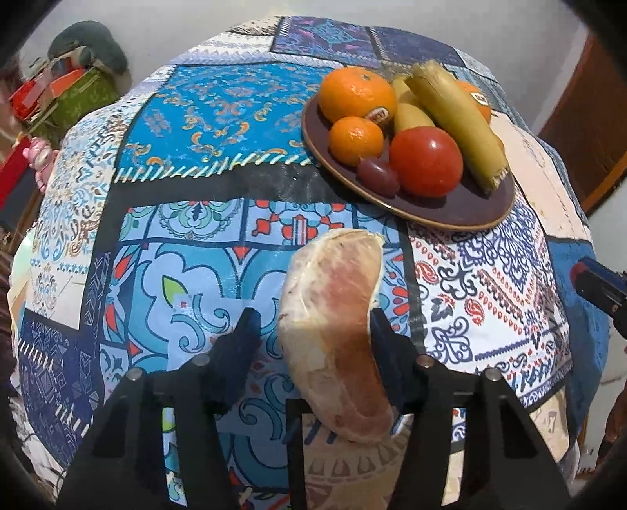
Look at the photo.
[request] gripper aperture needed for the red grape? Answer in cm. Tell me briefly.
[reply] Around 2.8 cm across.
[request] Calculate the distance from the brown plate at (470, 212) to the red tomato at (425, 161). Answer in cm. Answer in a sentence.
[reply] It's about 5.7 cm.
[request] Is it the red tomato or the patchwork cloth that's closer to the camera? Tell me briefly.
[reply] Going with the red tomato.
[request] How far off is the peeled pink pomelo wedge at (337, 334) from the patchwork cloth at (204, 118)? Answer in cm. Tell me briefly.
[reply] Just about 20.8 cm.
